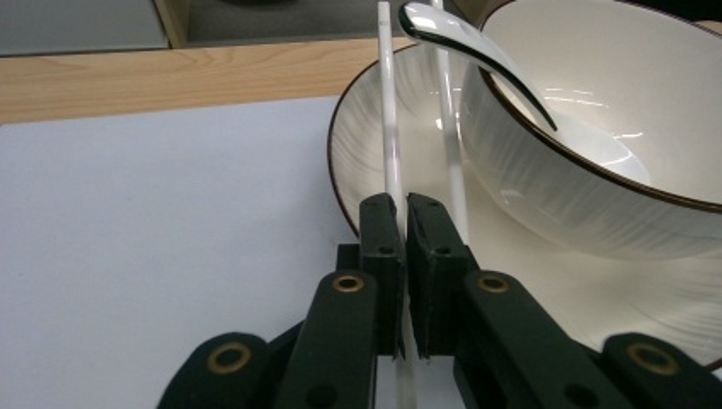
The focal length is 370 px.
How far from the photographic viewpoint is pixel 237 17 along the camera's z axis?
1.389m

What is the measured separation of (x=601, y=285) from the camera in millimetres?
146

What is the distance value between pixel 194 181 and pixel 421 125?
0.112 metres

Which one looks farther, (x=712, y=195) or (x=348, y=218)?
(x=712, y=195)

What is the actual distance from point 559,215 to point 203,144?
0.161m

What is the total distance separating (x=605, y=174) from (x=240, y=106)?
0.175m

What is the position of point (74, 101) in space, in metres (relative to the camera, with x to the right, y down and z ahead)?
(-0.176, -0.063, 0.226)

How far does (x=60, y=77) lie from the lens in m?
0.237

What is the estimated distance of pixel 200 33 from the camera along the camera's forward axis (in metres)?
1.311

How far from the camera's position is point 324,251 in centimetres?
15.4

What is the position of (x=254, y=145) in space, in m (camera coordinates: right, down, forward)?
(-0.053, -0.029, 0.187)

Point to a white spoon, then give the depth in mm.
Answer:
[475,51], 104 mm

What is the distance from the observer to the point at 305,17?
1.428 m

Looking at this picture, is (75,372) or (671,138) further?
(671,138)

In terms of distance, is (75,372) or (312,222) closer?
(75,372)

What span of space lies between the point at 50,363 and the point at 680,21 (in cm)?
26.4

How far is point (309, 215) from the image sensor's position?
0.164m

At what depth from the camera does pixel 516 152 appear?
0.347 ft
